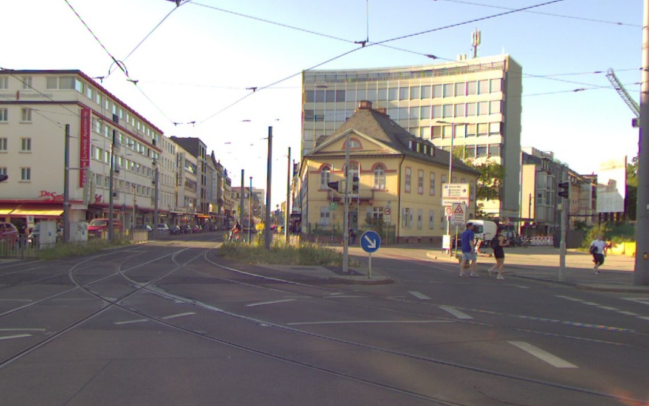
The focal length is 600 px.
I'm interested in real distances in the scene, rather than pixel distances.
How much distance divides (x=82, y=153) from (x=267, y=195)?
108 ft

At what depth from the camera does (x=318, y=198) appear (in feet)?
214

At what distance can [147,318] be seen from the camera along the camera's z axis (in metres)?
9.18

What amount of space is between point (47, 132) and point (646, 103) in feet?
166

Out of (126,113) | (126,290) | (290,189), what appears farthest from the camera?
(126,113)

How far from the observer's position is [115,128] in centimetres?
6979

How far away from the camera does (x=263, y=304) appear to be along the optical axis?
11127 mm

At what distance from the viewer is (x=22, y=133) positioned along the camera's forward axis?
5553 cm

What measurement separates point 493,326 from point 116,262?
1567 centimetres

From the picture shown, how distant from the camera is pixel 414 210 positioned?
2620 inches

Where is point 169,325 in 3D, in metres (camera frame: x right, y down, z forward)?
(-2.30, 1.76, 8.69)

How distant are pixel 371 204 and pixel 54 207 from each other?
31777 mm

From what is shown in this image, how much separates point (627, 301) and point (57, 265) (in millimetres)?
16105

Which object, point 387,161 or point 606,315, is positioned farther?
point 387,161

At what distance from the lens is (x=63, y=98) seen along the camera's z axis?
5590 centimetres

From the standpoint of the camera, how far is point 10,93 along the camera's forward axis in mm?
55617

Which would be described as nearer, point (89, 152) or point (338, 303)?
point (338, 303)

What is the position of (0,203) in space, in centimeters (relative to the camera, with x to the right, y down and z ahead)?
(-3148, -6, 5480)

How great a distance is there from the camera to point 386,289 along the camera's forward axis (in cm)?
1498

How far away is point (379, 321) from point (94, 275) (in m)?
9.64

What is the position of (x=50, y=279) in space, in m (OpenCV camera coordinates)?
(-7.05, 1.89, 14.64)

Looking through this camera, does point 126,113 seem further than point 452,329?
Yes

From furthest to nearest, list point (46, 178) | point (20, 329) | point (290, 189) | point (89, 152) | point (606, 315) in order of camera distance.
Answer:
point (89, 152) > point (46, 178) > point (290, 189) > point (606, 315) > point (20, 329)
